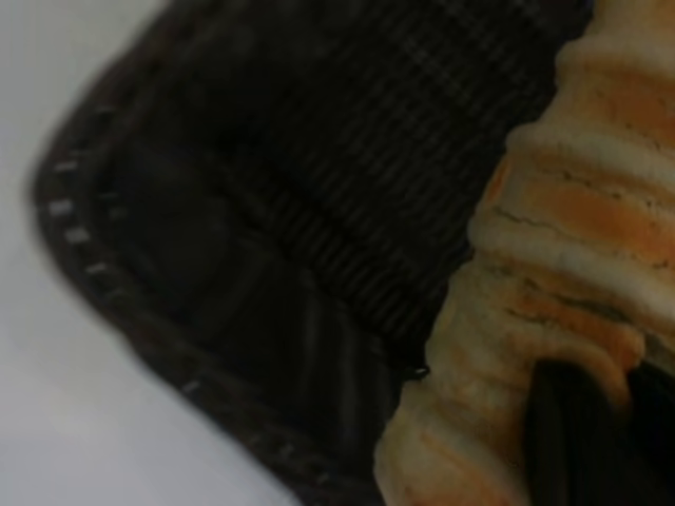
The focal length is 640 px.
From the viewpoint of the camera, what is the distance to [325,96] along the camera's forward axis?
266 millimetres

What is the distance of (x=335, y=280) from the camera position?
0.282 metres

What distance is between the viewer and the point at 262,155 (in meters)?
0.269

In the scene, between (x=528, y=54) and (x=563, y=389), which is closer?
(x=563, y=389)

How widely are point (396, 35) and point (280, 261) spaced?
105 millimetres

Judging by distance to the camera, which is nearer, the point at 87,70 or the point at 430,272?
the point at 87,70

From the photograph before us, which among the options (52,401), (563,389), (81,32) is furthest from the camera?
(52,401)

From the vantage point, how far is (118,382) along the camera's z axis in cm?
28.2

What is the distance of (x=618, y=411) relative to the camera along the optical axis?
4.18 inches

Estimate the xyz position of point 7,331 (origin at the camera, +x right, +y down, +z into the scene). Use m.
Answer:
(-0.141, 0.030, 0.273)

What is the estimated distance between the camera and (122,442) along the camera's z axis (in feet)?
0.941

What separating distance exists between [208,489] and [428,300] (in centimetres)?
13.1

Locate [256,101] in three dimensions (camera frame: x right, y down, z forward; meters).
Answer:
(-0.036, -0.065, 0.264)

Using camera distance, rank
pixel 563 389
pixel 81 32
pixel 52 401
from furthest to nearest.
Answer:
pixel 52 401, pixel 81 32, pixel 563 389

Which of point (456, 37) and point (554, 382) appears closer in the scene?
point (554, 382)

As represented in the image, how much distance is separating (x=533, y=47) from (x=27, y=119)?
0.206 m

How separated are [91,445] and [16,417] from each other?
3.3cm

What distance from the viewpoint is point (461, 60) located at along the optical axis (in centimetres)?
26.8

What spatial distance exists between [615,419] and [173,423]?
0.735ft

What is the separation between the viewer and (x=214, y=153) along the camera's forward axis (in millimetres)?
267

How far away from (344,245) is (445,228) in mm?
45

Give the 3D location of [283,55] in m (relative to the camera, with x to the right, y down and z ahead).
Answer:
(-0.025, -0.083, 0.261)

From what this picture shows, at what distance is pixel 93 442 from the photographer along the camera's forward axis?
28.5 cm
